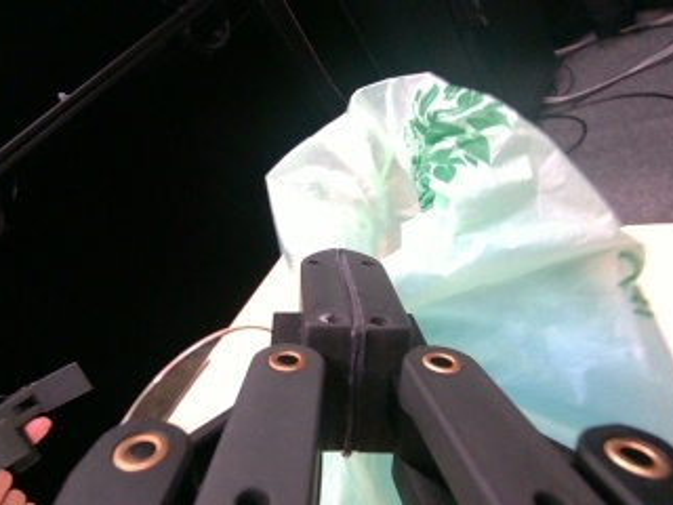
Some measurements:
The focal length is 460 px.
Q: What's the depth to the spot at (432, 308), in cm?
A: 14.8 cm
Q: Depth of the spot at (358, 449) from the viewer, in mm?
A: 85 mm
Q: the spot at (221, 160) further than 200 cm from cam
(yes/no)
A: no
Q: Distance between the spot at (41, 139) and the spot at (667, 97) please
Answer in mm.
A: 1855 mm
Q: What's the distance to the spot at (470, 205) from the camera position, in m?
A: 0.152 m
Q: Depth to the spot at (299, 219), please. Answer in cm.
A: 16.6 cm
